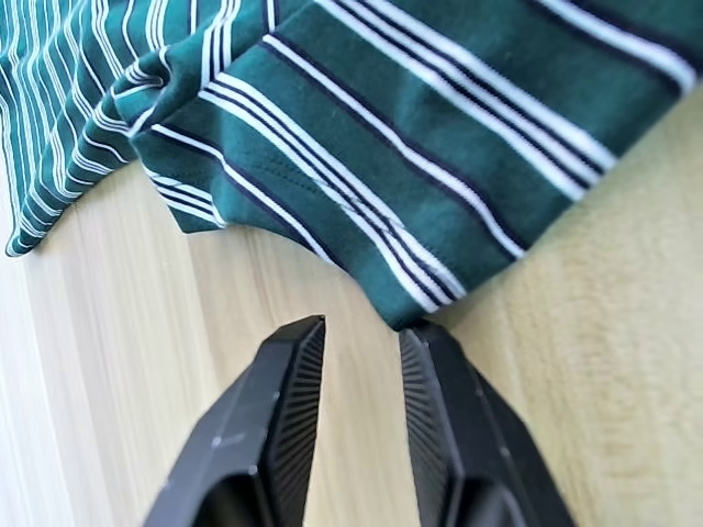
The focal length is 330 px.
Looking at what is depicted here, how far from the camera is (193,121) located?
0.106 metres

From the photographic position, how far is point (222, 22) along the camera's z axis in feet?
0.333

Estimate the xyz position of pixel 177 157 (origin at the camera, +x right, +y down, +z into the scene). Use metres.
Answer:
(-0.061, -0.044, 0.113)

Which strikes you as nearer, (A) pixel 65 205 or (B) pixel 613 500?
(B) pixel 613 500

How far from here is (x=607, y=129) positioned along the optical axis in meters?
0.071

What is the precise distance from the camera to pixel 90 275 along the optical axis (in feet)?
0.633

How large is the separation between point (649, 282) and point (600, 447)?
0.137 ft

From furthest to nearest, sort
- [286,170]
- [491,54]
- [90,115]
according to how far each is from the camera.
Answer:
[90,115], [286,170], [491,54]

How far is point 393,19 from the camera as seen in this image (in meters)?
0.076

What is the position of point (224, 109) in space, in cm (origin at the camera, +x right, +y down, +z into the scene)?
(-4.2, -5.6, 10.4)

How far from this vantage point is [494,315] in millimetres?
89

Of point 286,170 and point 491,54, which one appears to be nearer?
point 491,54

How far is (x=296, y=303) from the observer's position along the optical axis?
125 millimetres

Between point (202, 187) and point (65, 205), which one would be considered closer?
point (202, 187)

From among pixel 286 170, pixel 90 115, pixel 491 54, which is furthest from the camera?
pixel 90 115

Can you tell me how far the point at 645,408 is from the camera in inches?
3.03

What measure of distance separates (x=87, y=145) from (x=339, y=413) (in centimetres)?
17.1

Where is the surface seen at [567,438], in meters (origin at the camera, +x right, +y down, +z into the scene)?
(0.054, 0.039, 0.085)

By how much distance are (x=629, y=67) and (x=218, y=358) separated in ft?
0.530

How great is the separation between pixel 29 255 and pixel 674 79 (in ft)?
1.103

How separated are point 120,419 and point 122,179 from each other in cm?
13.5

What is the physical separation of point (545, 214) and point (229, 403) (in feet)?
0.262

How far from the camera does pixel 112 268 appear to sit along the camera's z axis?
18.1cm
